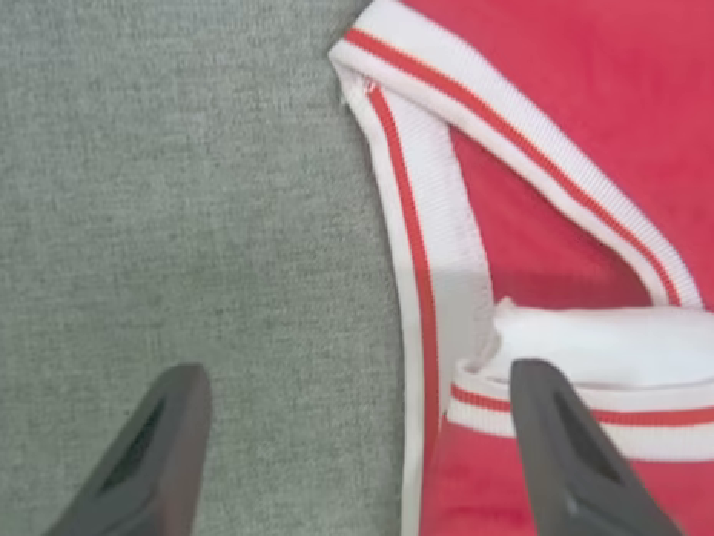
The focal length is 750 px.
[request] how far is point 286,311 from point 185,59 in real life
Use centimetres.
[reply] Best guess: 6.4 centimetres.
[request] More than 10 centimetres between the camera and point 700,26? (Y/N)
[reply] Y
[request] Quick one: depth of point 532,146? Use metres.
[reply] I'd estimate 0.182 metres.
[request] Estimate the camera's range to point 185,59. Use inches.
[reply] Roughly 7.1 inches from the viewpoint.
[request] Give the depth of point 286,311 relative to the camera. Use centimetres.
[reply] About 17.6 centimetres.
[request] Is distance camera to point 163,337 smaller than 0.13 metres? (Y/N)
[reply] N
